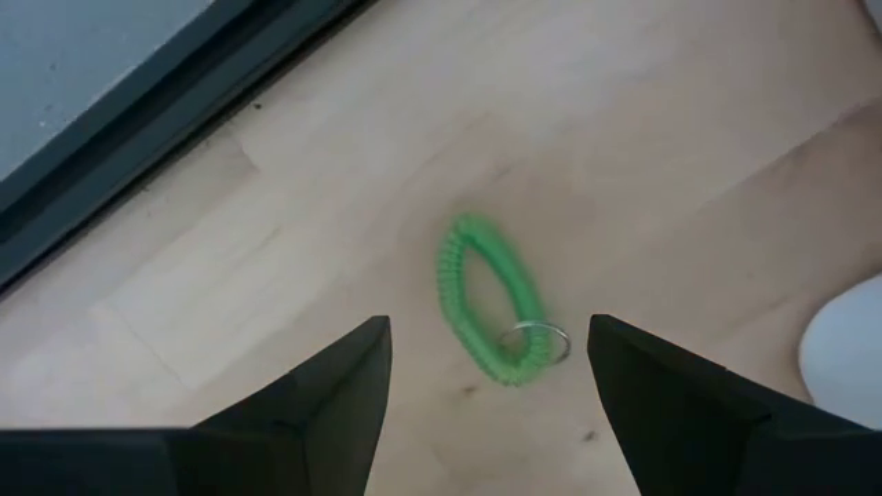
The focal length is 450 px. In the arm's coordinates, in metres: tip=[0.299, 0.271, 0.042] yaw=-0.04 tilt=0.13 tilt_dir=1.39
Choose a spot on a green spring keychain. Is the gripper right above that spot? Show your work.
Green spring keychain: at (513, 367)
Where the gripper would land: (475, 290)
Error right in the image ≈ 0.013 m
Error up in the image ≈ -0.026 m
Image right, in the arm's axes = (cos(yaw), sin(yaw)) = (cos(-0.04), sin(-0.04)) = (0.999, -0.040)
Image up, in the arm's axes = (-sin(yaw), cos(yaw)) = (0.040, 0.999)
Move = error right × image right + error up × image up = 0.013 × (0.999, -0.040) + (-0.026) × (0.040, 0.999) = (0.012, -0.026) m
New position = tip + move = (0.299, 0.271) + (0.012, -0.026) = (0.311, 0.245) m
Length of the move = √(0.012² + (-0.026)²) = 0.029 m
Lined up (within 0.02 m)? 0.029 ≥ 0.02, so no
